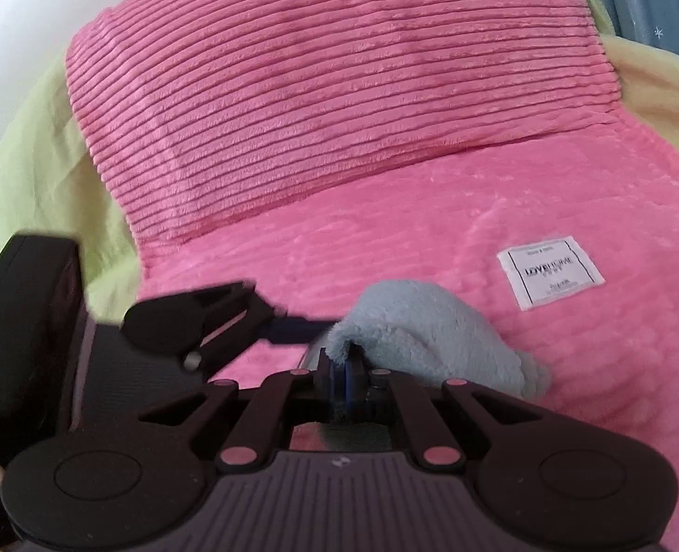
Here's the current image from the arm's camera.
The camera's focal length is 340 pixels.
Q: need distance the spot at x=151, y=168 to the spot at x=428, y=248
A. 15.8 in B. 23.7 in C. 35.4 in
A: A
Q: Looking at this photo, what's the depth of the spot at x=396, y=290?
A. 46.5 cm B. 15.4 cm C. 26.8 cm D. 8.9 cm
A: B
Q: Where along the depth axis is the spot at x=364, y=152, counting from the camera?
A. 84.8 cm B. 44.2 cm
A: B
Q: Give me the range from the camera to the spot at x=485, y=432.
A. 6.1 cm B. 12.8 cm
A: A
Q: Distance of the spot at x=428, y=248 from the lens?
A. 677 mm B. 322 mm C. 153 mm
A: B
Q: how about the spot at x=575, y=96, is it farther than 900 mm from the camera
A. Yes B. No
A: B
